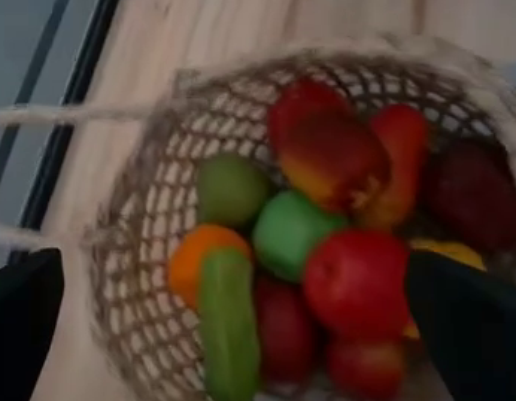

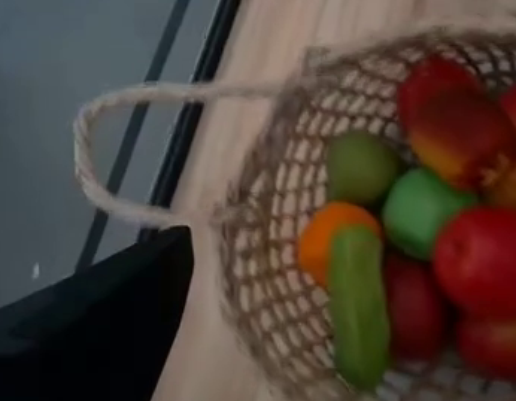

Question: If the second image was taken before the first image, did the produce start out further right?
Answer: Yes

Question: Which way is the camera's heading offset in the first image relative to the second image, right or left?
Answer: Right

